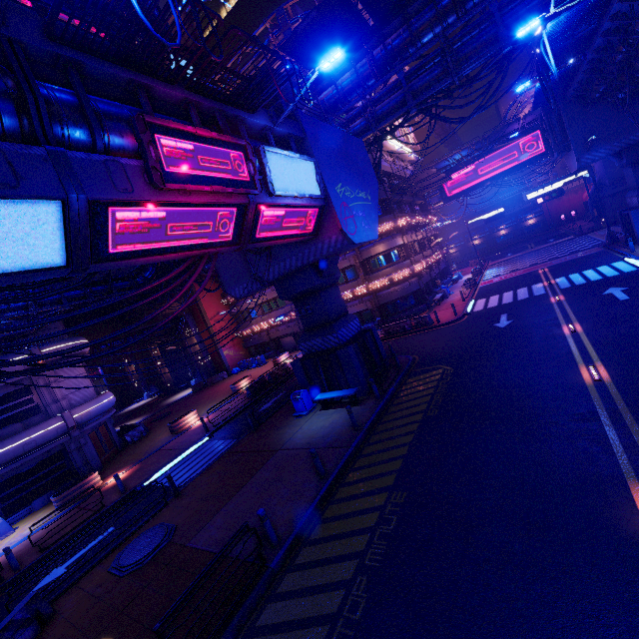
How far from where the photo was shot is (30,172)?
5578 millimetres

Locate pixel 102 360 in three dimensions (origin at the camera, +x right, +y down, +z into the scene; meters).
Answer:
(-23.90, 4.56, 35.16)

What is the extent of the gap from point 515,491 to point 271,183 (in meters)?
11.1

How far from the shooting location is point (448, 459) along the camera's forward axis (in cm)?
969

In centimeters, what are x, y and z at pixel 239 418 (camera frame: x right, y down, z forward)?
(-551, 682, 2192)

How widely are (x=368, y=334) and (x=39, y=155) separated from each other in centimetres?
1586

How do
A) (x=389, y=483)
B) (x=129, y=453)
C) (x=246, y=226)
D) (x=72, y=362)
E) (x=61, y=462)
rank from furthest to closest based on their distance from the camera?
(x=129, y=453)
(x=61, y=462)
(x=246, y=226)
(x=389, y=483)
(x=72, y=362)

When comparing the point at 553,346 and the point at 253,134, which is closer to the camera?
the point at 253,134

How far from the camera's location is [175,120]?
8.81 meters

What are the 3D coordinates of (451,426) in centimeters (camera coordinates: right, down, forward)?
(467, 379, 1129)

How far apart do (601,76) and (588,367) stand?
764 inches

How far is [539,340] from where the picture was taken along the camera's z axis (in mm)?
15320

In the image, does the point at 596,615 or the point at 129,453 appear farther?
the point at 129,453

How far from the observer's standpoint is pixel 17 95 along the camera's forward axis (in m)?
5.79

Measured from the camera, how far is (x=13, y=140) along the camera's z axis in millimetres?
5914

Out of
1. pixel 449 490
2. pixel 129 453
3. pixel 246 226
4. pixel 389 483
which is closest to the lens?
pixel 449 490

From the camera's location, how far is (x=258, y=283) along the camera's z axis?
1995 cm

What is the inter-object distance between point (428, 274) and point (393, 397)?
24000 mm

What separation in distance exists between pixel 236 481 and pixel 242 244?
9.52 meters

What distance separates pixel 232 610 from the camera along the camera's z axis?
7266mm

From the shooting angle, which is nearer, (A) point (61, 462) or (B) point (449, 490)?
(B) point (449, 490)

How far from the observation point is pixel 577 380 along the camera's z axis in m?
11.0

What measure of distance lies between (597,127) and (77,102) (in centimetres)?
3185
